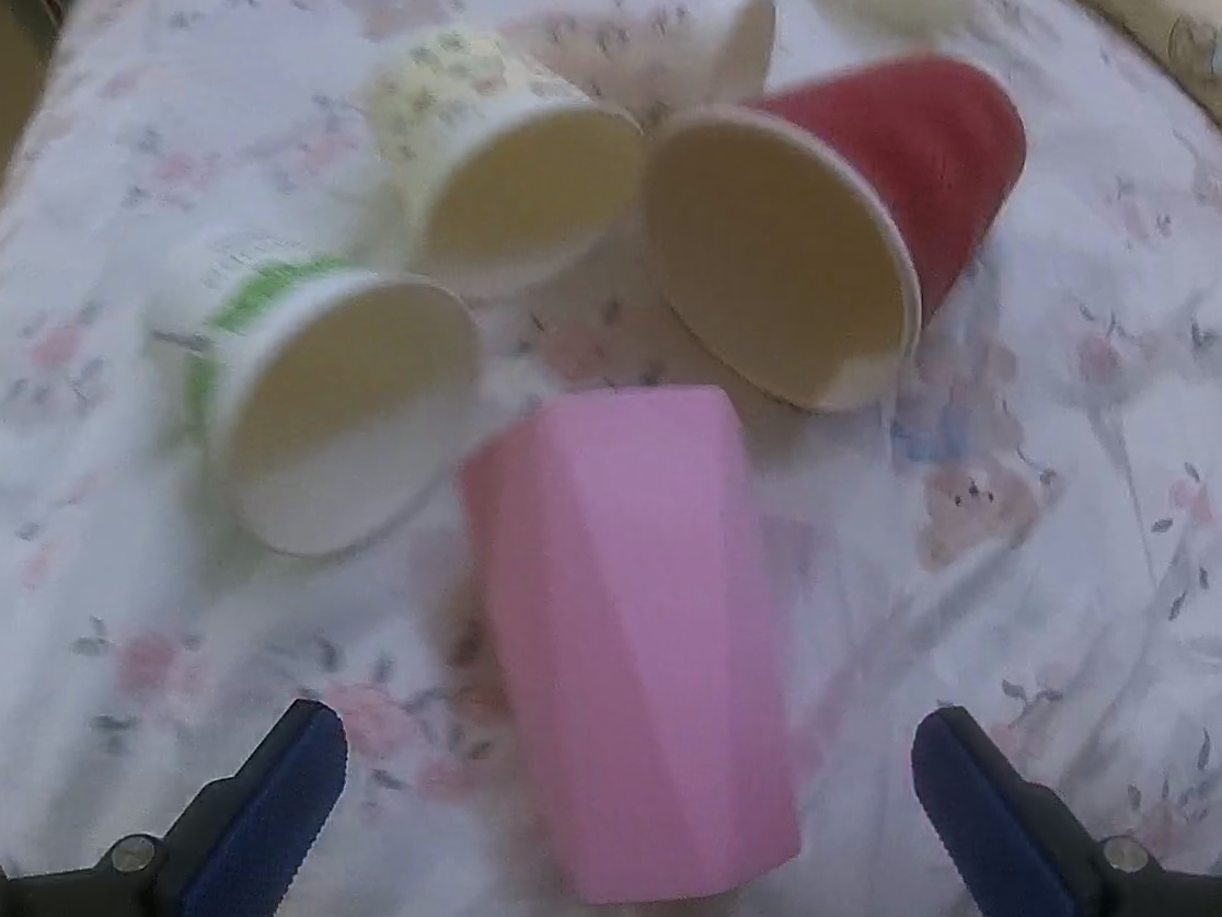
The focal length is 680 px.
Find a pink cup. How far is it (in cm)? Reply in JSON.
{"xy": [634, 637], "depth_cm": 11.6}
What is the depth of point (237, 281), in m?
0.13
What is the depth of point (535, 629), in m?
0.12
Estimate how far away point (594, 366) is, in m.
0.20
